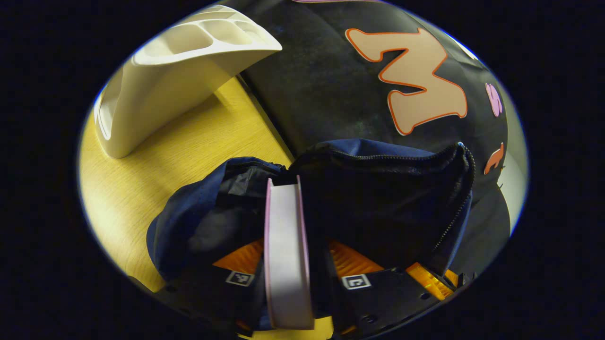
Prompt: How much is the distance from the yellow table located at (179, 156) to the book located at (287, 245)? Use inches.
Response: 7.1

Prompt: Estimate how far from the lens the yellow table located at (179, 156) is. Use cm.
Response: 15.2

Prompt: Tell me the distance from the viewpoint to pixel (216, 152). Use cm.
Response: 21.4

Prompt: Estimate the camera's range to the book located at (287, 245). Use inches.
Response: 4.0

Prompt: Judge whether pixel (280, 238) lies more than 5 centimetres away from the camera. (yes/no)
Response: yes

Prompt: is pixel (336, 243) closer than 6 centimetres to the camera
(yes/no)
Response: no

